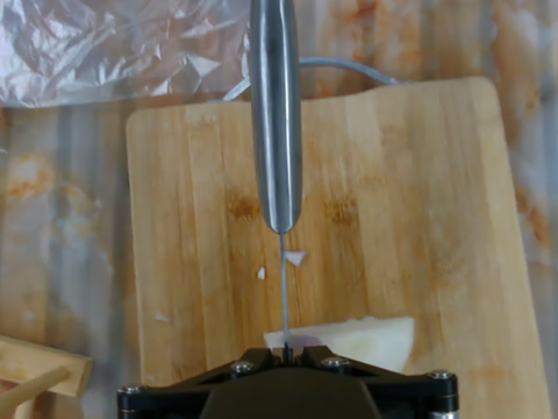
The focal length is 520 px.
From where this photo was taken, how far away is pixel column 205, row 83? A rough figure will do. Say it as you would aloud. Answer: thirty-five centimetres
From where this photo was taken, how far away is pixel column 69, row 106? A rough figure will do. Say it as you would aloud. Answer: thirty-five centimetres
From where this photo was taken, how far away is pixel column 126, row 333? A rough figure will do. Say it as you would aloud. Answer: thirty-three centimetres
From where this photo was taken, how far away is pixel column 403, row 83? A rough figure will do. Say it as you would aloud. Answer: thirty-four centimetres
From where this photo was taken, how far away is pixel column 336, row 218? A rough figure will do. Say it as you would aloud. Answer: thirty-two centimetres
